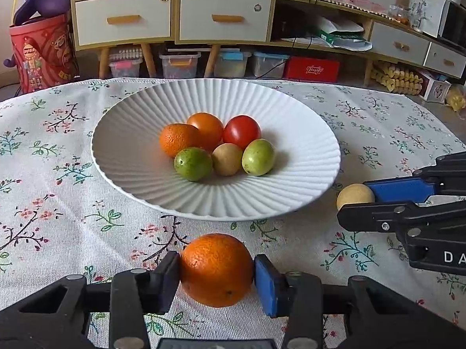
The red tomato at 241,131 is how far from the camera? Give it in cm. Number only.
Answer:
25.2
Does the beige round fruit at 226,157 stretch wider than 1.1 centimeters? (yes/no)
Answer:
Yes
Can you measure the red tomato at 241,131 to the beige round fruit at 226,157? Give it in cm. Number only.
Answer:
3.3
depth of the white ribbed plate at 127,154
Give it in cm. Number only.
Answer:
23.5
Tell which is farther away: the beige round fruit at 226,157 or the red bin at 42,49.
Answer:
red bin
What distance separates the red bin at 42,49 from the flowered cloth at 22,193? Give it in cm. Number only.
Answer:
99.9
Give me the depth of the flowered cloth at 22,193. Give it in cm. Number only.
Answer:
22.0
